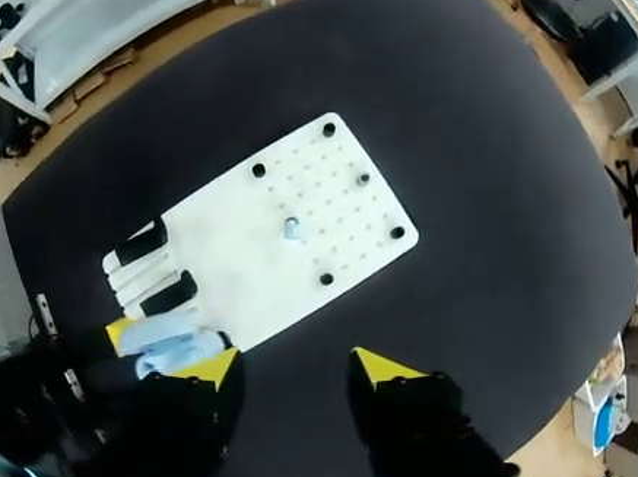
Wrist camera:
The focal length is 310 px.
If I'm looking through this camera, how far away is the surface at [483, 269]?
Approximately 300 mm

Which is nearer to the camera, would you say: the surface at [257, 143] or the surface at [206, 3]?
The surface at [257, 143]

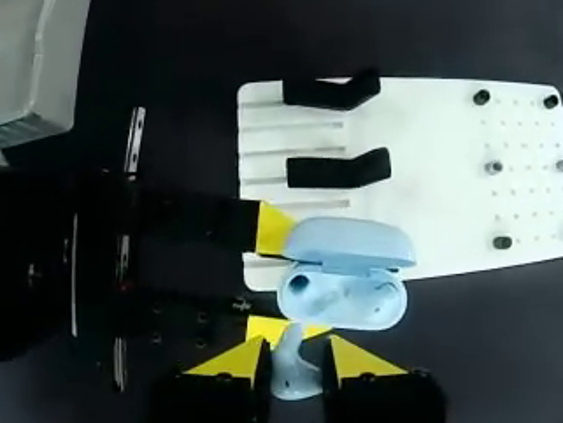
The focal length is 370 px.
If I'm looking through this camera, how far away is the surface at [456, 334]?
Approximately 256 mm

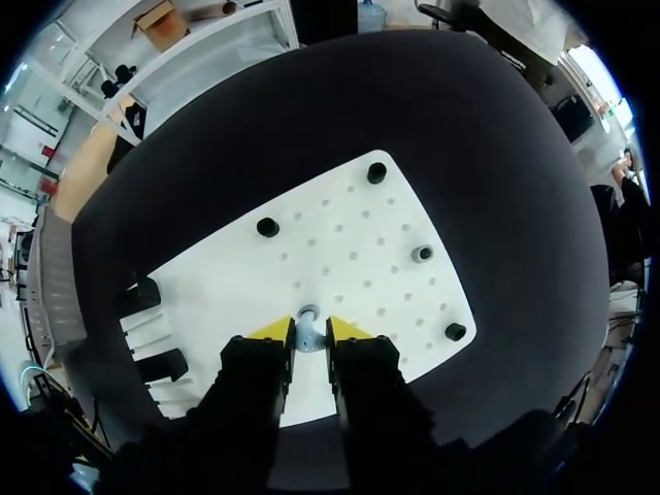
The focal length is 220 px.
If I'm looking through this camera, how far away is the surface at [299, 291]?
Approximately 137 mm

